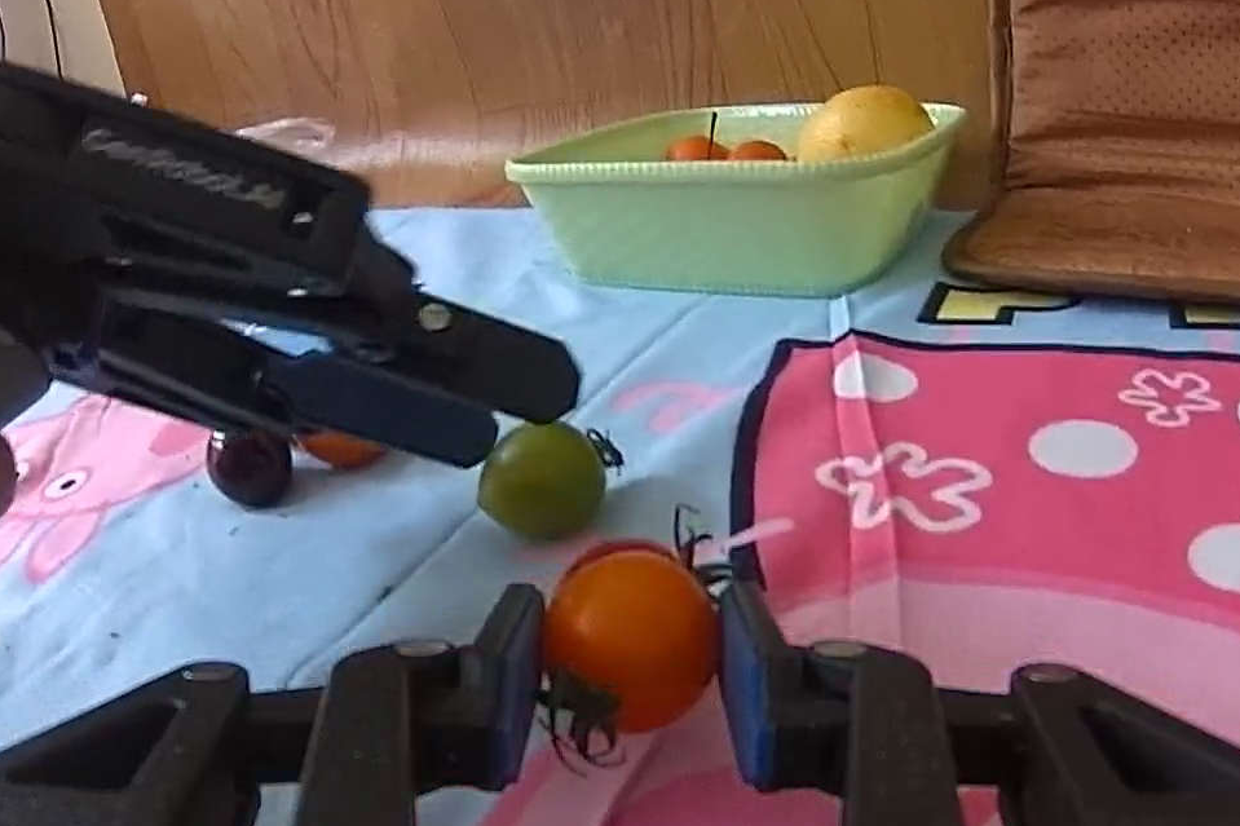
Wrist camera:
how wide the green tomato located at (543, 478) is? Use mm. 30 mm.
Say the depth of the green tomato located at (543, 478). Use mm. 224 mm.
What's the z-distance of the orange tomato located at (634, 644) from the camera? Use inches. 5.1 in.
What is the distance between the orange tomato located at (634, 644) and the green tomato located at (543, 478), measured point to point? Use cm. 9.7 cm.
